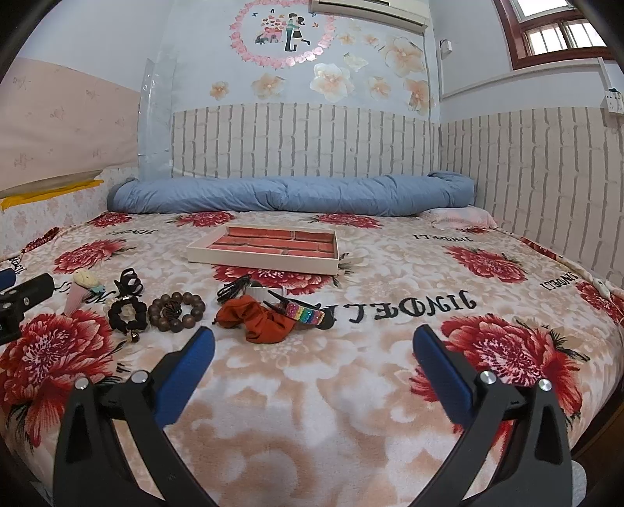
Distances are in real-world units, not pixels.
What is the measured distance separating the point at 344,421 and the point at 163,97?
1.866 metres

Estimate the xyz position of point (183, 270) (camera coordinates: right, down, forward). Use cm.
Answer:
(-27.1, 3.0, 45.0)

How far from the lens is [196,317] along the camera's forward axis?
0.300 metres

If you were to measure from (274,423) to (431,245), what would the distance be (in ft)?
2.281

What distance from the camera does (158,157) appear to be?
1266 millimetres

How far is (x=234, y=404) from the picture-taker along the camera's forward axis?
172mm

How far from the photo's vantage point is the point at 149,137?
3.931 ft

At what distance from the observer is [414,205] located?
106.4cm

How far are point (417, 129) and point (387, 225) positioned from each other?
960 millimetres

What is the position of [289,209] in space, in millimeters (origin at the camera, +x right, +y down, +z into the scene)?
(-105, -209, 1067)

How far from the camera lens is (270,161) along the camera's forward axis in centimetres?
139.2

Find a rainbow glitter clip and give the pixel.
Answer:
(304,314)

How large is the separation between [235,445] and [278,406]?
0.177 feet

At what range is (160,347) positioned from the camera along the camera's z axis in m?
0.232

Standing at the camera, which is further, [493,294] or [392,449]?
[493,294]

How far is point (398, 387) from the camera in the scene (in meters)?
0.204

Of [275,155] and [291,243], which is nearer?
[291,243]

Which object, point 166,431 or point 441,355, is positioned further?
point 166,431
